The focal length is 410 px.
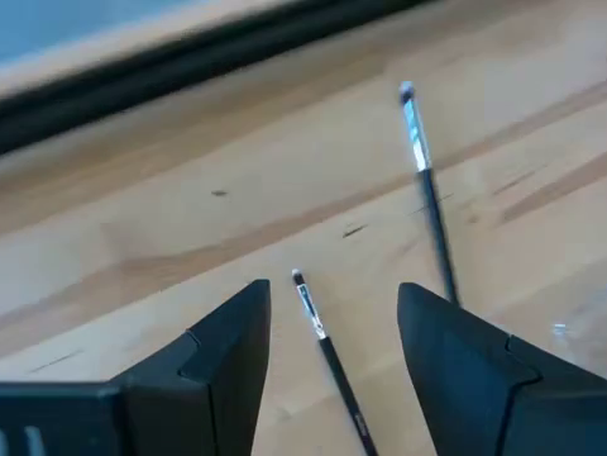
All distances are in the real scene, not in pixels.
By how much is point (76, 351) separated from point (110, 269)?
4.3 cm

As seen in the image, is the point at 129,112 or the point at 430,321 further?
the point at 129,112

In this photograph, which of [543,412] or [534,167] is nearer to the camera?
[543,412]

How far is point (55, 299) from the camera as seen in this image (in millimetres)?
202

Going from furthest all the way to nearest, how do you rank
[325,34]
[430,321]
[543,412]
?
[325,34]
[430,321]
[543,412]

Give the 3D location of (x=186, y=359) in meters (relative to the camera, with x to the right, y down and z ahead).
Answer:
(-0.018, 0.020, 0.063)

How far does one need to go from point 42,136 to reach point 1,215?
0.145ft

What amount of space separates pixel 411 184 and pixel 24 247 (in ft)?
0.67

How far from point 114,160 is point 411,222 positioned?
162 mm

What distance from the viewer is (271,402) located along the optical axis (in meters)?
0.21

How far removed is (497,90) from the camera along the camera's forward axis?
0.798 ft

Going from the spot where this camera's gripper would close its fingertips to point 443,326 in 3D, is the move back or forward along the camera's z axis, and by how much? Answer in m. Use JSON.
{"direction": "back", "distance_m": 0.030}

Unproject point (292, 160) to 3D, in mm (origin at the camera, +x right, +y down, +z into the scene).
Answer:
(-6, -37, 224)

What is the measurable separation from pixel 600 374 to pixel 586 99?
0.17m

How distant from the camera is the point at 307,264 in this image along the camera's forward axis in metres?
0.22

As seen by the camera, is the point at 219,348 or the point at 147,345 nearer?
the point at 219,348

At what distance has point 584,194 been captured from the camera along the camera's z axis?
24.6cm

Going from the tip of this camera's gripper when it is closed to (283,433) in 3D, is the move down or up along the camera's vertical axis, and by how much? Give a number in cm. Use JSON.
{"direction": "down", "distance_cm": 8.7}

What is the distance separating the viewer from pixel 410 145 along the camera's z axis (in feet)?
0.77

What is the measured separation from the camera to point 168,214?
0.698 feet

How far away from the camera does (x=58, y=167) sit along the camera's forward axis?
0.680 ft

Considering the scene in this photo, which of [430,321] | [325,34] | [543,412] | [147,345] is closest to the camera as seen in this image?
[543,412]

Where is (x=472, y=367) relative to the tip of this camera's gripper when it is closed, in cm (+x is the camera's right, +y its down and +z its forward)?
(1.9, 0.4, -3.9)

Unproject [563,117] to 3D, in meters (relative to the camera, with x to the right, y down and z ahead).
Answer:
(0.159, -0.068, 0.248)

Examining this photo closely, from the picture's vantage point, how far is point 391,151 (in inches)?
9.11

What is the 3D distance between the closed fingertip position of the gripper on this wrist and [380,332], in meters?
0.12

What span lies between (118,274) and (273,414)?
10.8 centimetres
